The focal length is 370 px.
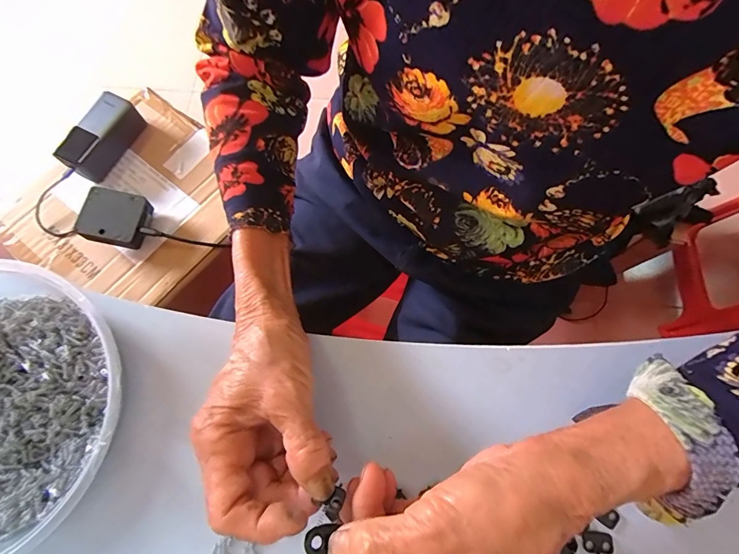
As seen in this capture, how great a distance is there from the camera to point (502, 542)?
154 millimetres

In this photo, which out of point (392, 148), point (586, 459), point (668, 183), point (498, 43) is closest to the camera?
point (586, 459)

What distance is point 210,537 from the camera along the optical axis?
245 millimetres

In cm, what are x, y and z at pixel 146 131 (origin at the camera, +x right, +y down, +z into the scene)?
(-37.2, -24.2, 62.2)

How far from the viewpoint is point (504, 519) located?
0.512 ft

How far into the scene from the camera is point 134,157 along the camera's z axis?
0.612 metres

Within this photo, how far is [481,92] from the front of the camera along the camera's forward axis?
0.738 feet

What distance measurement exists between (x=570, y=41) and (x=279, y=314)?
0.712ft

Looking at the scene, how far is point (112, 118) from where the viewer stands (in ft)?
1.842

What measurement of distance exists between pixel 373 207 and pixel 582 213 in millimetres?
217

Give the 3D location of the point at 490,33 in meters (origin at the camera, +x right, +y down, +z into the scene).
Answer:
(0.065, -0.131, 0.201)

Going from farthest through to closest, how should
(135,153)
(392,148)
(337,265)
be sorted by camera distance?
(135,153) > (337,265) > (392,148)

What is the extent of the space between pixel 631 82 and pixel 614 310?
1009 millimetres

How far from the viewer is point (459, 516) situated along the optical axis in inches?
6.32

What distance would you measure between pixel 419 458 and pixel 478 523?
4.46 inches

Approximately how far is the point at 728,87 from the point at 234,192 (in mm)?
284

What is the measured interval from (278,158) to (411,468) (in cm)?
25.4

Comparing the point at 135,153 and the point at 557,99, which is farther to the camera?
the point at 135,153

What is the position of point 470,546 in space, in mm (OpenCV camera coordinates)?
(42, 112, 156)

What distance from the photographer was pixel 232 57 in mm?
283

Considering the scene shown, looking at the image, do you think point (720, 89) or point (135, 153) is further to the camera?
point (135, 153)

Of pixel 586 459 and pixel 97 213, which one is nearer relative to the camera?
pixel 586 459

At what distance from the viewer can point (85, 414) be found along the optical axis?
0.827ft
